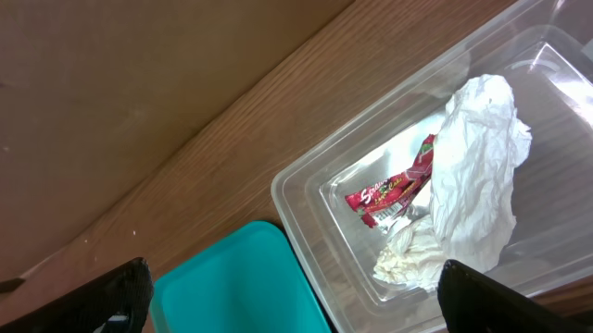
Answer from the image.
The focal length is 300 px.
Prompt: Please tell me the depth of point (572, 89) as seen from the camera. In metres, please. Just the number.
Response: 0.288

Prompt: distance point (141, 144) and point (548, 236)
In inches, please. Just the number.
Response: 21.0

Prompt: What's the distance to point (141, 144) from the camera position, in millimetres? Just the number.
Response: 478

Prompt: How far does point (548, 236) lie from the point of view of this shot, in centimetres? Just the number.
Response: 28.6

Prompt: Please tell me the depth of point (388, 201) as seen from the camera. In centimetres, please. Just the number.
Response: 31.6

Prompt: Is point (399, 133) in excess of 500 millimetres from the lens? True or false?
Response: False.

